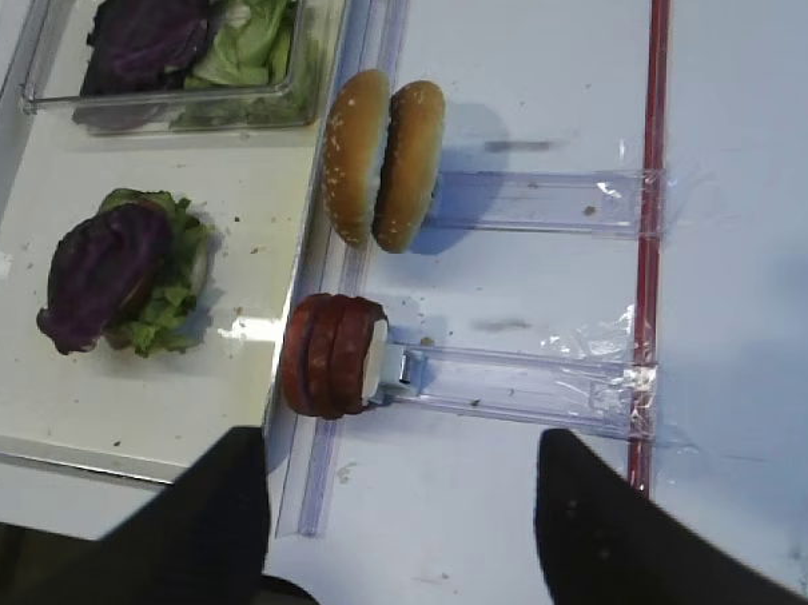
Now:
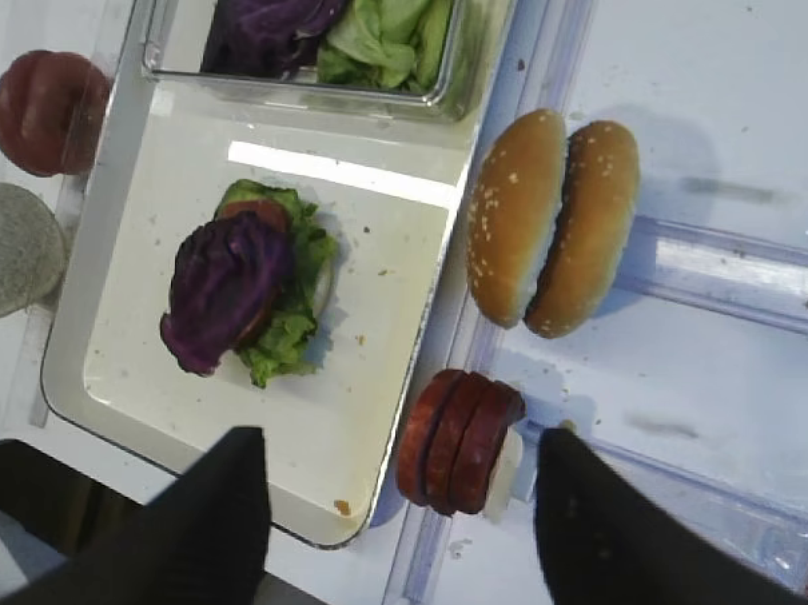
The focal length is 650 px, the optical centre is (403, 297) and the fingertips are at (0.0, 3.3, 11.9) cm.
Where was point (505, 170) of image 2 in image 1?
[346, 100]
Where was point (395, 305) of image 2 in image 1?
[268, 275]
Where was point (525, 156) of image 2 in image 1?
[360, 87]
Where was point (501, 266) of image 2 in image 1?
[350, 166]
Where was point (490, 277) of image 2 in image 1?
[342, 179]
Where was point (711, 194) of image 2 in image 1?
[506, 150]
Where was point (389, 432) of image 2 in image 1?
[271, 374]
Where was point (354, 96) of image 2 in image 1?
[218, 96]
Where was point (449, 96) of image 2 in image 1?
[297, 97]
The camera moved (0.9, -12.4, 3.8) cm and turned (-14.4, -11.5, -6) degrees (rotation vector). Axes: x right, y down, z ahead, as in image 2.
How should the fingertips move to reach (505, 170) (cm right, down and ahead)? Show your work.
Match in image 1: (346, 100)
Lens distortion: small
Without the rotation = (346, 100) rotated by (14.4, 11.5, 6) degrees = (511, -98)
Shift in y = -98 - 170 = -268 px
Pixels from centre = -98 - 297 = -395 px
Depth = (focal length * move down - pixels from centre * move ahead) / shift = (650 * (-12.4) - (-395) * 3.8) / (-268) = (-8060 - (-1501)) / (-268) = -6559 / (-268) = 24.5 cm
Right of the camera = (x - centre x) * depth / focal length = (505 - 403) * 24.5 / 650 = 3.8 cm
Down from the camera = (y - centre y) * depth / focal length = (170 - 297) * 24.5 / 650 = -4.8 cm
From the fingertips = (right, down, depth) - fingertips = (3.8, -4.8, 24.5) - (0.0, 3.3, 11.9) = (3.8, -8.1, 12.6) cm
Would the fingertips close on that exact spot? no
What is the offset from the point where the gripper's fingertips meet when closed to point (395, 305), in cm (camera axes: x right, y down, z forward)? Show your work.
Match in image 1: (268, 275)
Lens distortion: small
Without the rotation = (268, 275) rotated by (14.4, 11.5, 6) degrees = (410, 101)
Shift in y = 101 - 305 = -204 px
Pixels from centre = 101 - 297 = -196 px
Depth = (focal length * move down - pixels from centre * move ahead) / shift = (650 * (-12.4) - (-196) * 3.8) / (-204) = (-8060 - (-744.8)) / (-204) = -7315.2 / (-204) = 35.9 cm
Right of the camera = (x - centre x) * depth / focal length = (395 - 403) * 35.9 / 650 = -0.4 cm
Down from the camera = (y - centre y) * depth / focal length = (305 - 297) * 35.9 / 650 = 0.4 cm
From the fingertips = (right, down, depth) - fingertips = (-0.4, 0.4, 35.9) - (0.0, 3.3, 11.9) = (-0.4, -2.9, 24.0) cm
Would the fingertips close on that exact spot? no
